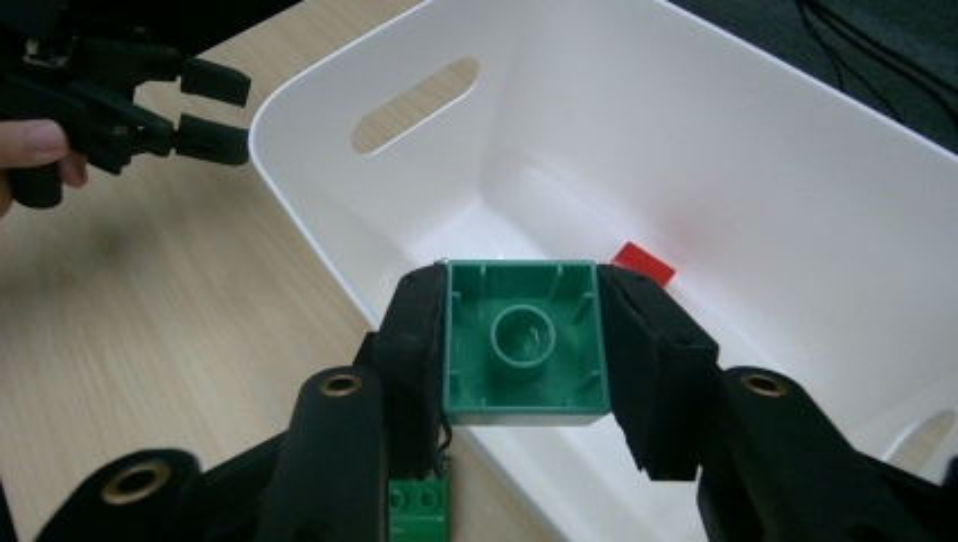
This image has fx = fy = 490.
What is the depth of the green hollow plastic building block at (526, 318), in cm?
9.3
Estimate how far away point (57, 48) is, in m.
0.248
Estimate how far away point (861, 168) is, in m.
0.189
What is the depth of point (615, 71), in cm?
25.5
